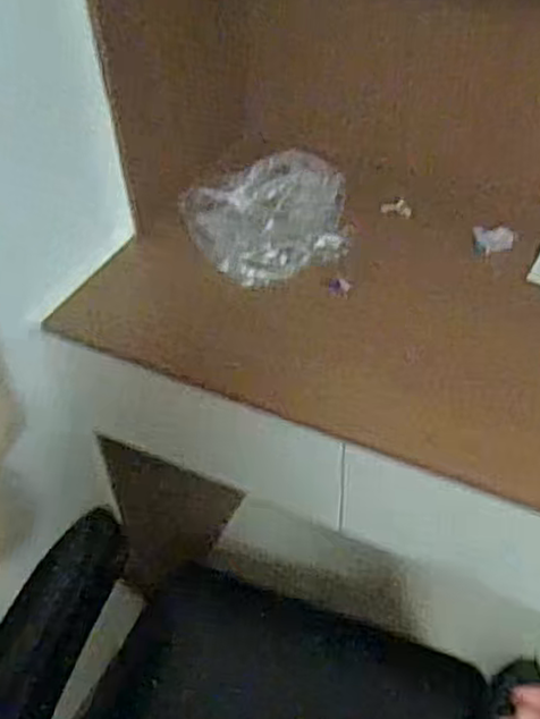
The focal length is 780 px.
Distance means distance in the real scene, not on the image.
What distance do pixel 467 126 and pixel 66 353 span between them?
626 millimetres

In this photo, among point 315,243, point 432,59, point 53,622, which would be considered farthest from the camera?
point 432,59

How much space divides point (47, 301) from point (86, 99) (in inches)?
9.49

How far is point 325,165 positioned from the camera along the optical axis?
1046 millimetres

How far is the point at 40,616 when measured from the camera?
0.829m

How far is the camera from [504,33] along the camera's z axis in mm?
1021

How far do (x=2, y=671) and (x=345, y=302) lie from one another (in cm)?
53.5

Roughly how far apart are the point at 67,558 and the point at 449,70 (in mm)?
797

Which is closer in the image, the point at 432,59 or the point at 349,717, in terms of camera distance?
the point at 349,717

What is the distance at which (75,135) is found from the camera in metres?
0.914

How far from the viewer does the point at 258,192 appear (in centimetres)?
101.8

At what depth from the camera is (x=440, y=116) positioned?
1082 millimetres

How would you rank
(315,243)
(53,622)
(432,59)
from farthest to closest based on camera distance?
(432,59), (315,243), (53,622)

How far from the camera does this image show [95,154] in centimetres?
94.2

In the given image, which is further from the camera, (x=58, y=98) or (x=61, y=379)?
(x=61, y=379)

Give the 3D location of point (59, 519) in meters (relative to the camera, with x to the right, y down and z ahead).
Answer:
(-0.270, 0.206, 1.010)

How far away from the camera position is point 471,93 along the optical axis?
106.1cm

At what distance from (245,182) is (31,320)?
0.328 metres

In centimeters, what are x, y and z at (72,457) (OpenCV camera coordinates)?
(-25.6, 12.7, 101.8)

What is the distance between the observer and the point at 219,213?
3.237 ft

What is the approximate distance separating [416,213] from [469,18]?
268 millimetres

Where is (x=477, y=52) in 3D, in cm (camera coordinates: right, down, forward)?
(27.9, -41.4, 103.9)
